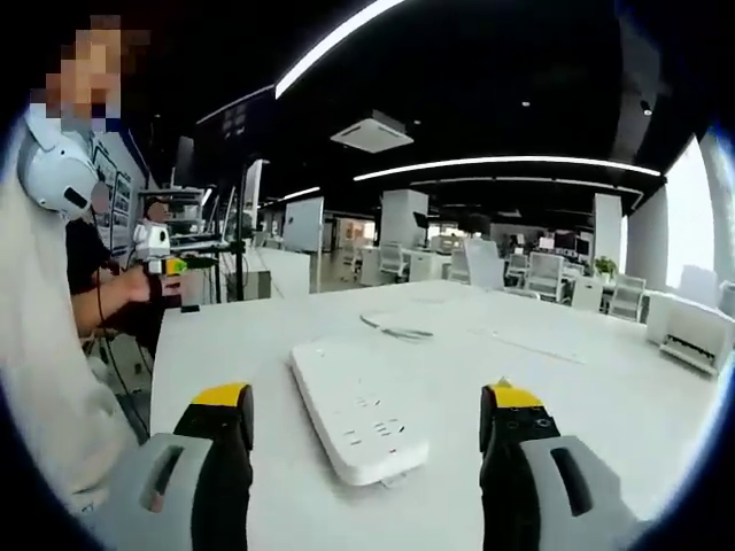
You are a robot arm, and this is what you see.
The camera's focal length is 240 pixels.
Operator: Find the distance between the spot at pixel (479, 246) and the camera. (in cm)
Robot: 143.6 centimetres
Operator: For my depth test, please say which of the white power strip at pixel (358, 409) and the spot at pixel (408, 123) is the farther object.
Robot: The spot at pixel (408, 123)
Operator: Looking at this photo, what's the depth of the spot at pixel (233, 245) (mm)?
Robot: 1021 millimetres
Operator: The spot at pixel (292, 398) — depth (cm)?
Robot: 24.2 centimetres
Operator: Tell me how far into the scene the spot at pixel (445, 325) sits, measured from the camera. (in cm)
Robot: 53.0 centimetres
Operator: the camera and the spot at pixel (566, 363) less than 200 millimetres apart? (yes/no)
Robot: No
